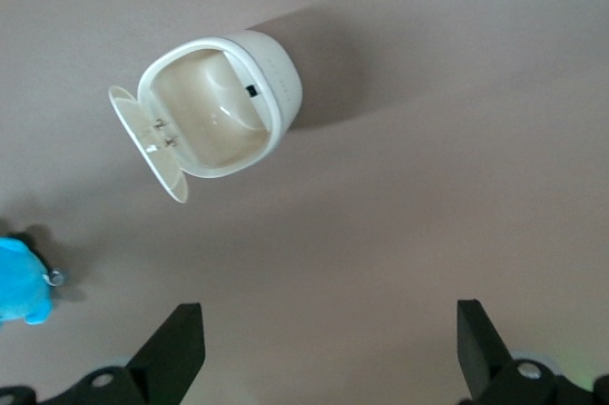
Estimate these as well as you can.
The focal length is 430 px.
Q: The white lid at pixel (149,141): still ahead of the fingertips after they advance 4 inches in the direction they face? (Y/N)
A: Y.
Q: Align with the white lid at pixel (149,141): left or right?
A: left
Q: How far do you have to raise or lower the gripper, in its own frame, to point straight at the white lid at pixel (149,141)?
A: 1.1 inches up.
